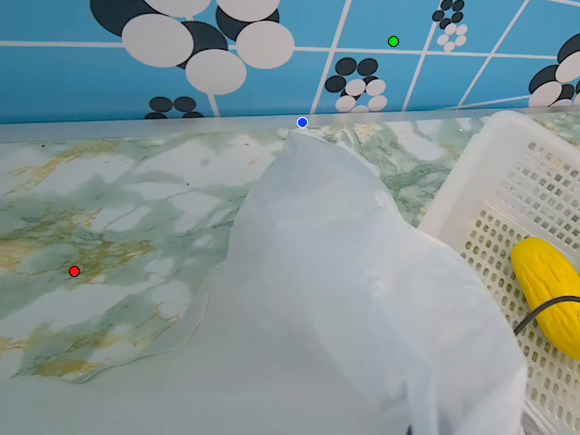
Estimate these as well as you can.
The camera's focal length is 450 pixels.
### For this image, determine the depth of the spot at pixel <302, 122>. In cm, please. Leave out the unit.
53

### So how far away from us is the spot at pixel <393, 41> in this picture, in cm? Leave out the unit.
48

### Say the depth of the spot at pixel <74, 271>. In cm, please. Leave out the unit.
42

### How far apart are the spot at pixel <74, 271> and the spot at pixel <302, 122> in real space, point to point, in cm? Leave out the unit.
25

